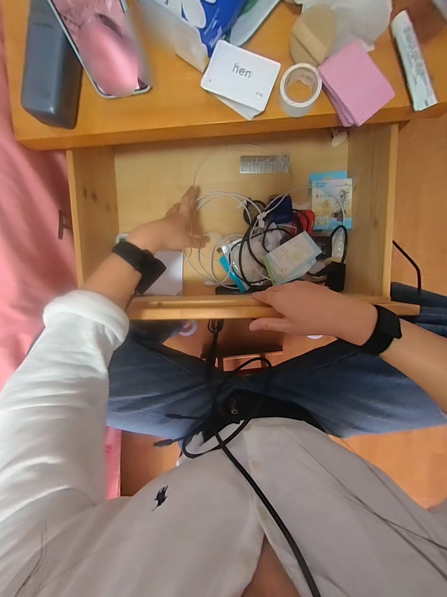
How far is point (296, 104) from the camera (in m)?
0.276
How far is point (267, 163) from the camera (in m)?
0.482
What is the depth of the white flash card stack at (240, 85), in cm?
28.6
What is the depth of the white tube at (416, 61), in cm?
27.1
